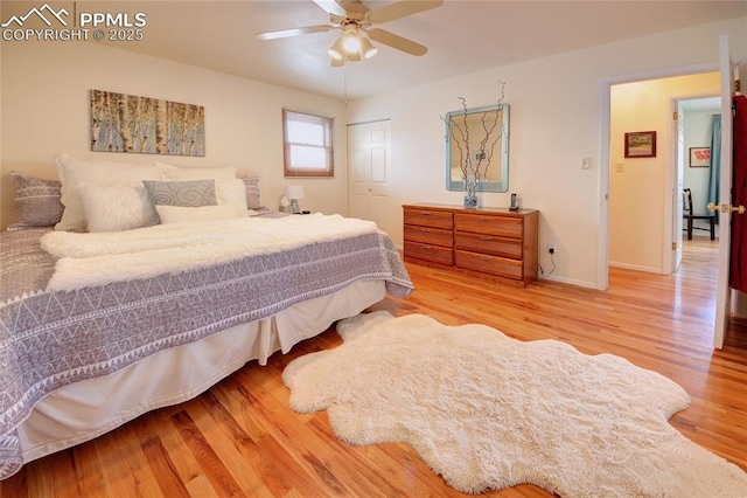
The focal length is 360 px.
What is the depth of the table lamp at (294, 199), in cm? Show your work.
Endpoints: (293, 184), (293, 213)
Actual span ≈ 36.7 cm
Span in pixels = 213 − 184 = 29 px
Depth = focal length × actual span / span in pixels = 360 × 36.7 / 29 = 455.6 cm
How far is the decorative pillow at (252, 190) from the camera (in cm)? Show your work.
Endpoints: (249, 175), (257, 210)
Actual span ≈ 38.2 cm
Span in pixels = √((257 − 249)² + (210 − 175)²) = 36 px
Depth = focal length × actual span / span in pixels = 360 × 38.2 / 36 = 382.0 cm
